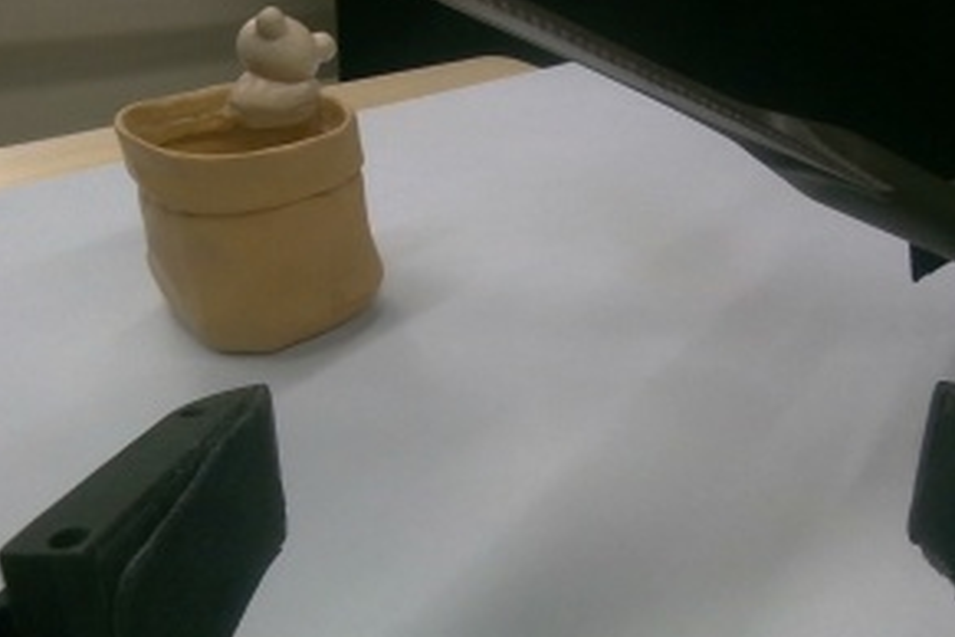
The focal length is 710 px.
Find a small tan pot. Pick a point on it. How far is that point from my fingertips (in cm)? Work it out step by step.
Where the fingertips would meet: at (587, 412), depth ~ 11.2 cm
Small tan pot: at (254, 201), depth ~ 22.3 cm
Ahead = object depth - fingertip depth = 22.3 - 11.2 = 11.1 cm
Right of the fingertips ~ -9.4 cm
Down from the fingertips ~ -5.9 cm
Distance = sqrt(ahead**2 + right**2 + down**2) = sqrt(11.1**2 + (-9.4)**2 + (-5.9)**2) = 15.7 cm
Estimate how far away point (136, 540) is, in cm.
6.3
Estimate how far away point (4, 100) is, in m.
1.237
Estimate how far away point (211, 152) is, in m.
0.265
